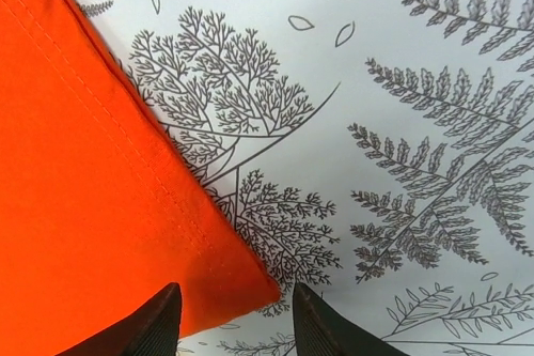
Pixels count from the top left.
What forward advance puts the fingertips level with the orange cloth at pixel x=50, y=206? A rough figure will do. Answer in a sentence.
Only counting the approach direction, the orange cloth at pixel x=50, y=206 is forward of the fingertip plane by 0.03 metres.
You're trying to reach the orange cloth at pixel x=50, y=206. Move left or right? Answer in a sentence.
Measured against the claw, the orange cloth at pixel x=50, y=206 lies left.
